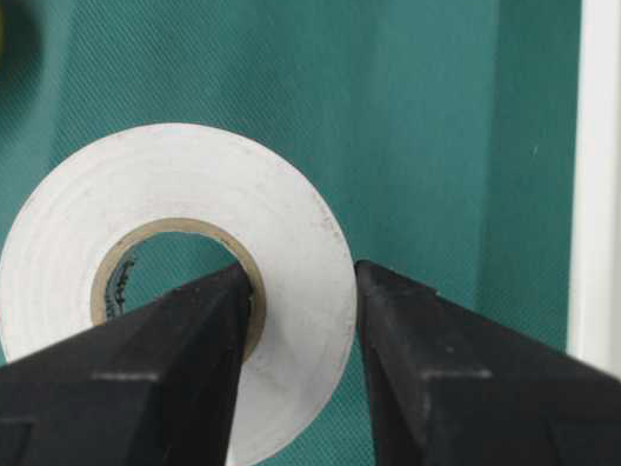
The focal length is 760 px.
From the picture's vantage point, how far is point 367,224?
0.760 feet

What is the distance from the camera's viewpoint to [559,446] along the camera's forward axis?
0.08 m

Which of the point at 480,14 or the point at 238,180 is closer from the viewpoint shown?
the point at 238,180

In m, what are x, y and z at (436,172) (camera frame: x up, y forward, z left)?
(0.019, 0.236, -0.039)

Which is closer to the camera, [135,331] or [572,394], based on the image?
[572,394]

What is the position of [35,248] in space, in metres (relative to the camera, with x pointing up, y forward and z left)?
(-0.003, 0.156, 0.056)

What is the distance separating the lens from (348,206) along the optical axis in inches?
9.14

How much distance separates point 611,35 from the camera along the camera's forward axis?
199mm

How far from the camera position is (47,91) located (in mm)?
230

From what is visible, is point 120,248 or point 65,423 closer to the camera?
point 65,423

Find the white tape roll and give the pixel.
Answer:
(178,279)

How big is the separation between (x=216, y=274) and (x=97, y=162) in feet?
0.12

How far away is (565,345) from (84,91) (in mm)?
163

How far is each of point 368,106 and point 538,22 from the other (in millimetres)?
62

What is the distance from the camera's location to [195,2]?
0.24 m

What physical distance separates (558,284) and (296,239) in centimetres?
10.9

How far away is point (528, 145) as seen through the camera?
0.24 metres

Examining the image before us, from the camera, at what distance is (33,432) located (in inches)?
3.11
